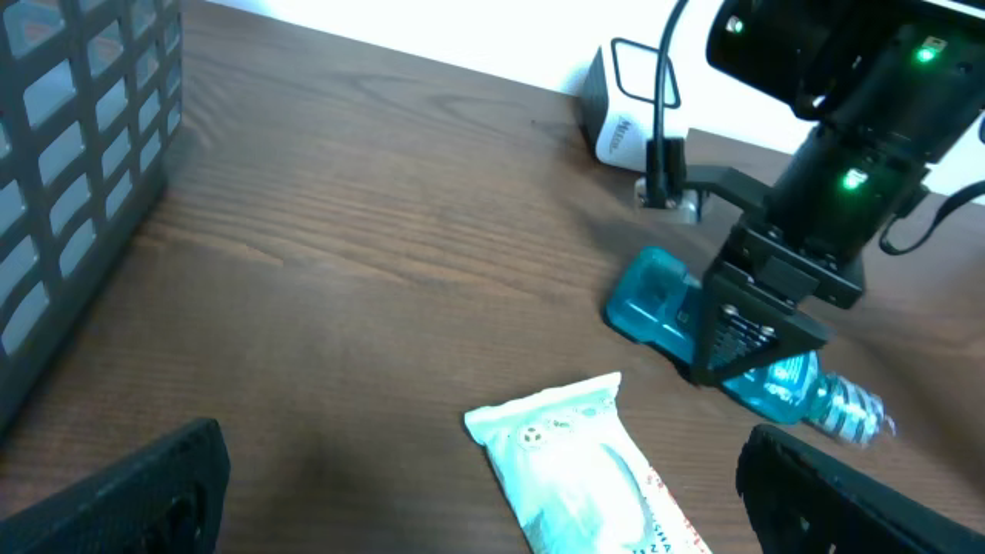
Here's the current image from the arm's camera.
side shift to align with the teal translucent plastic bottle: right 7.1 in
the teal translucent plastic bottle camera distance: 11.9 in
